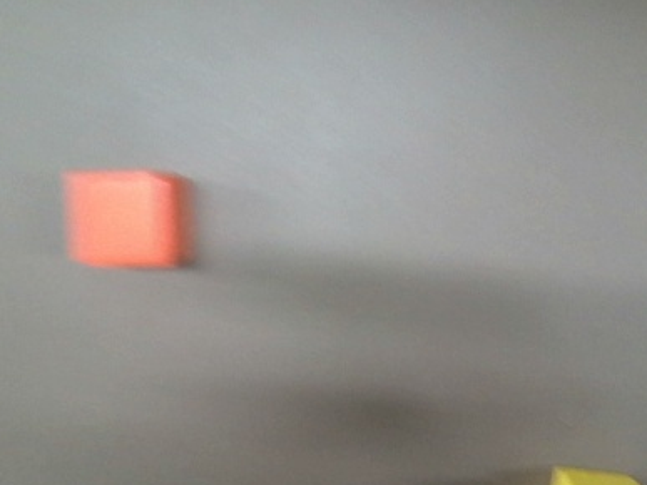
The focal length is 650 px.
Query: Estimate how far from the lens the point at (159, 447) is. Give it in inches. Digits only.
Result: 16.2
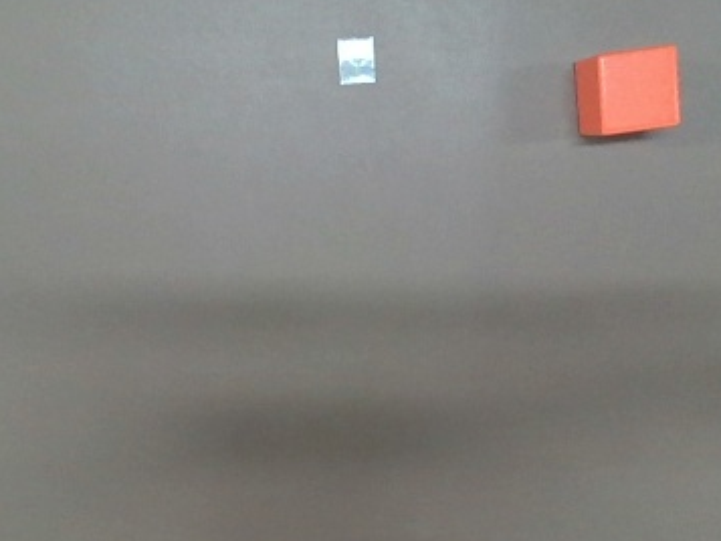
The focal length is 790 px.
Query: Estimate how far from the lens the point at (447, 140) is. Give it in inches. Digits only.
Result: 21.3
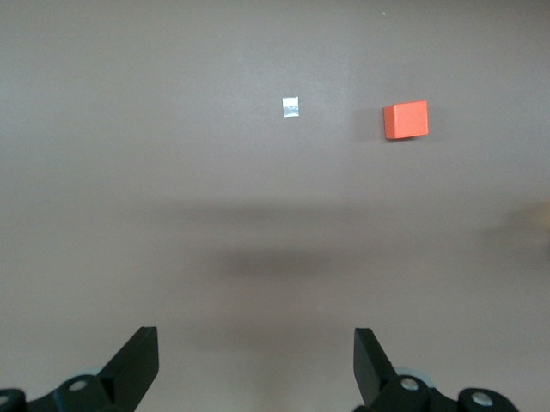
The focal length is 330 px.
Query: Estimate how far from the lens the point at (295, 14) is. Give it in inches. Digits only.
Result: 19.6
